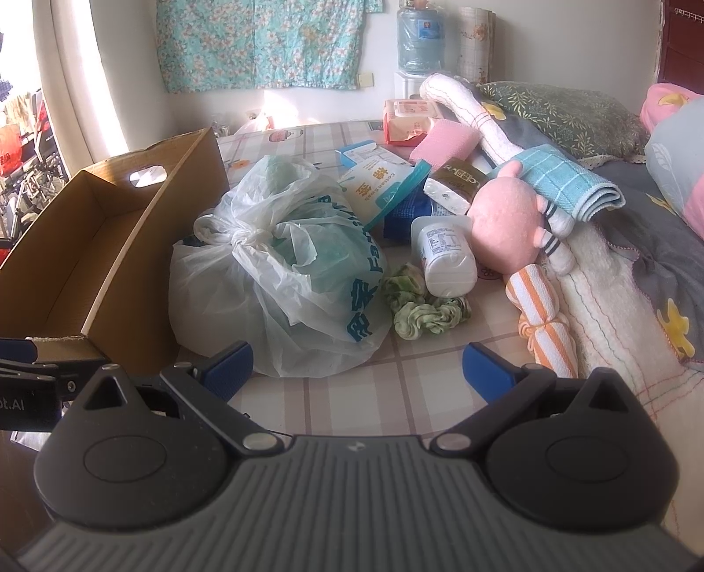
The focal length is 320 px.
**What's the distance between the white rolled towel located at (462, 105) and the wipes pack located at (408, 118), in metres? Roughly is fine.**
~0.10 metres

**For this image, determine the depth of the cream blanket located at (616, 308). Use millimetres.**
~228 millimetres

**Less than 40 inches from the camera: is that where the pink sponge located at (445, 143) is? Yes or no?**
Yes

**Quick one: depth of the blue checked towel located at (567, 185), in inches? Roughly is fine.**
~11 inches

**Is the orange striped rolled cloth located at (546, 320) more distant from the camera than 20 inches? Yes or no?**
No

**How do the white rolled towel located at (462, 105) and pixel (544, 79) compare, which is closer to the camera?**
The white rolled towel located at (462, 105)

